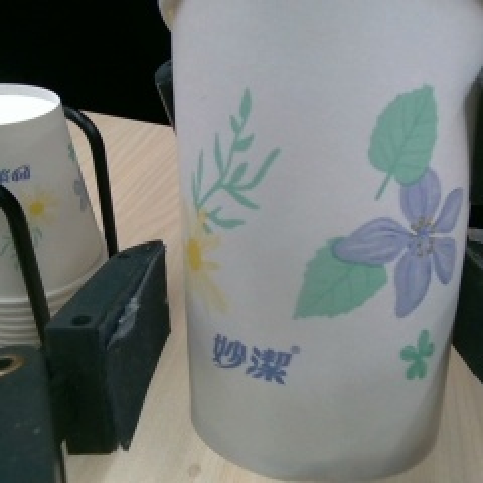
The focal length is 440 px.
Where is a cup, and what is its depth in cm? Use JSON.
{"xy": [323, 232], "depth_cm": 6.8}
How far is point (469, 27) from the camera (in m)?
0.078
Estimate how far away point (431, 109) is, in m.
0.066
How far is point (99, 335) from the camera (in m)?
0.067
